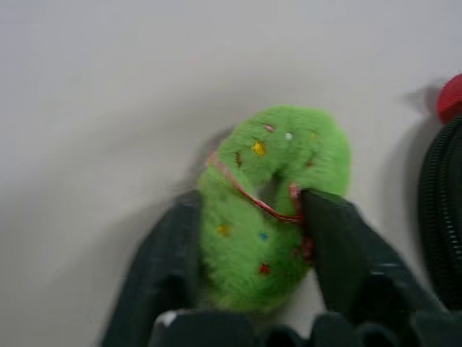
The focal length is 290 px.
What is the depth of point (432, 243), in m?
0.11
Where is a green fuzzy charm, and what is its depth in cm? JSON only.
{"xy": [289, 144], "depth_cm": 10.9}
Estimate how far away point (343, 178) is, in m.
0.11
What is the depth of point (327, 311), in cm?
8.1
